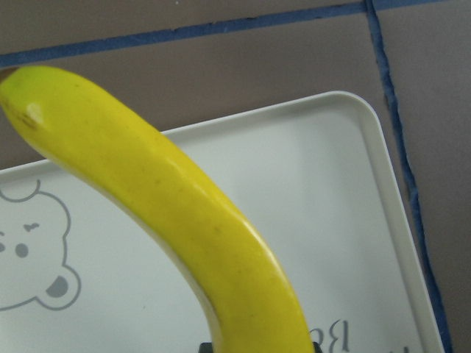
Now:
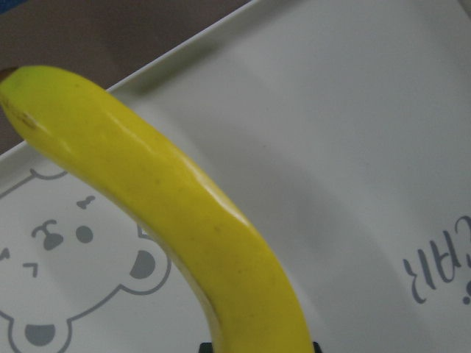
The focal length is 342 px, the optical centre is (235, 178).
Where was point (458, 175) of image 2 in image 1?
[321, 295]
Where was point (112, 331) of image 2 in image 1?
[18, 329]
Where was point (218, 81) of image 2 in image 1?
hidden
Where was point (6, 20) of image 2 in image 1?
hidden
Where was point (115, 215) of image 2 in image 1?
[49, 243]
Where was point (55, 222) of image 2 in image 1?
[3, 234]
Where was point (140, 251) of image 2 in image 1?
[58, 276]
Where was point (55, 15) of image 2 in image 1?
hidden
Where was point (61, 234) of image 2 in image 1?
[4, 244]
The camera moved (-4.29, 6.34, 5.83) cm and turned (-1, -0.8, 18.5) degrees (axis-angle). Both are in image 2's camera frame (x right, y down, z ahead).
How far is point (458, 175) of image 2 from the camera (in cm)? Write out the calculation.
In image 1: (321, 295)
Lens distortion: small
Corrected for the turn = (321, 295) rotated by (1, 0.8, -18.5) degrees = (357, 255)
Shift in x = 357 - 458 = -101 px
Pixels from centre = 357 - 235 = 122 px
Depth = (focal length * move right - pixels from centre * move ahead) / shift = (342 * (-4.29) - 122 * 5.83) / (-101) = (-1467.18 - 711.26) / (-101) = -2178.44 / (-101) = 21.6 cm
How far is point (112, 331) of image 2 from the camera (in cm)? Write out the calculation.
In image 1: (18, 329)
Lens distortion: small
Corrected for the turn = (18, 329) rotated by (1, 0.8, -18.5) degrees = (83, 380)
Shift in y = 380 - 331 = 49 px
Pixels from centre = 380 - 178 = 202 px
Depth = (focal length * move down - pixels from centre * move ahead) / shift = (342 * 6.34 - 202 * 5.83) / 49 = (2168.28 - 1177.66) / 49 = 990.62 / 49 = 20.2 cm
